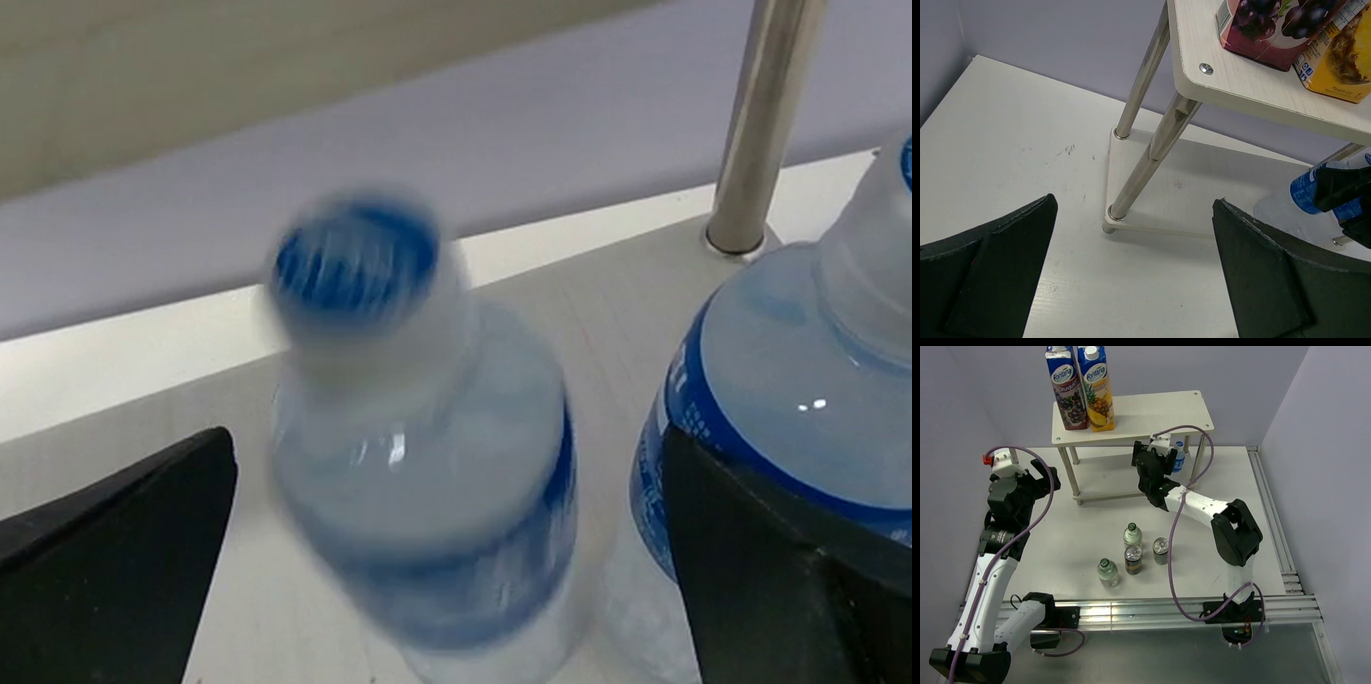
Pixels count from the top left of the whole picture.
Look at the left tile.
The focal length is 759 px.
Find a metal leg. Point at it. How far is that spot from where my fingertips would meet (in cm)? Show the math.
Where the fingertips would meet: at (444, 451), depth ≈ 14.9 cm
Metal leg: at (768, 102), depth ≈ 28.2 cm
Forward = object depth − fingertip depth = 28.2 − 14.9 = 13.3 cm
Right of the fingertips ≈ 11.7 cm
Down from the fingertips ≈ -11.4 cm
Total distance = √(forward² + right² + down²) = √(13.3² + 11.7² + (-11.4)²) = 21.1 cm
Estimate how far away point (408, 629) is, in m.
0.162
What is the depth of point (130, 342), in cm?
44.9
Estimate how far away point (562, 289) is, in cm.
35.3
